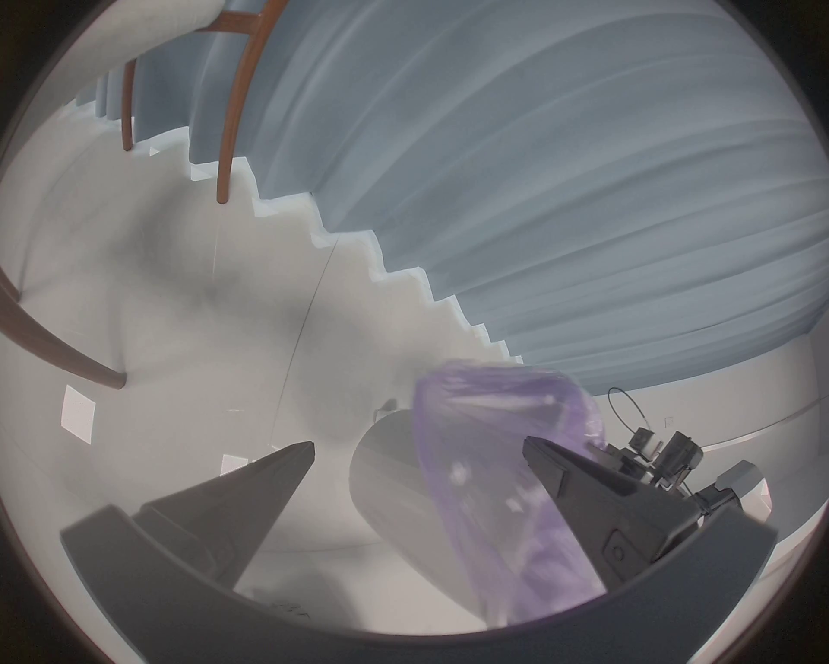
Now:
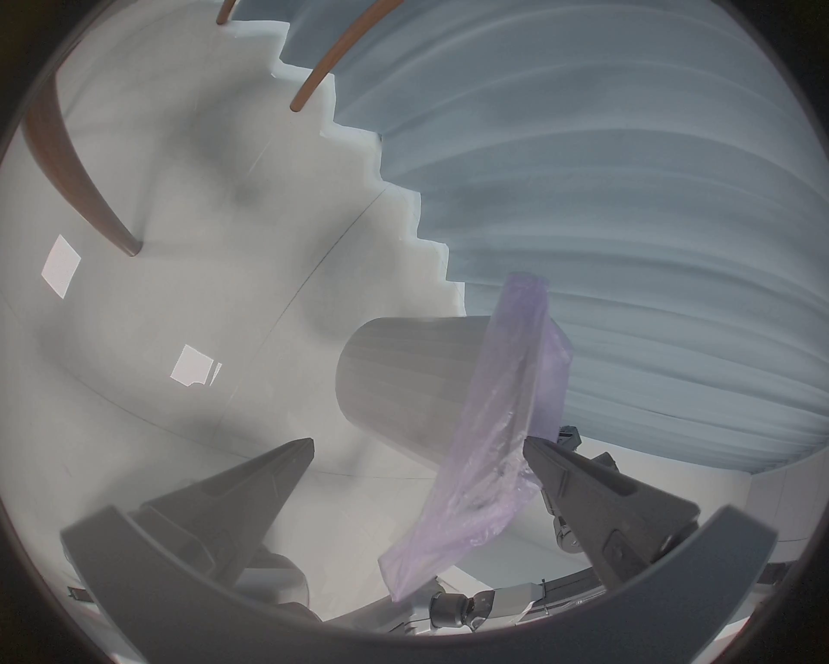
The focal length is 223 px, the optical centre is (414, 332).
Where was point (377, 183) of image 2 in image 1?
[326, 238]
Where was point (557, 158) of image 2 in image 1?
[476, 130]
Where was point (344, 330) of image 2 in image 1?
[350, 390]
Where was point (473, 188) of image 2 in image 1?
[416, 201]
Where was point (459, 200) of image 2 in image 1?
[409, 219]
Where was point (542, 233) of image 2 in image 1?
[499, 209]
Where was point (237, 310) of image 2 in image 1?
[235, 408]
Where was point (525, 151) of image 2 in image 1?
[443, 139]
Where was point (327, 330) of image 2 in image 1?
[332, 397]
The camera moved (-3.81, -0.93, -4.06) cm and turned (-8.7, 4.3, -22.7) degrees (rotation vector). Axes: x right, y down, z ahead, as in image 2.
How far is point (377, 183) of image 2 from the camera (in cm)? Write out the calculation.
In image 1: (326, 238)
Lens distortion: too large to triangulate
Estimated depth ≈ 52.2 cm
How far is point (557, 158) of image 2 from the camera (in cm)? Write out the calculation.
In image 1: (476, 130)
Lens distortion: too large to triangulate
Estimated depth ≈ 29.9 cm
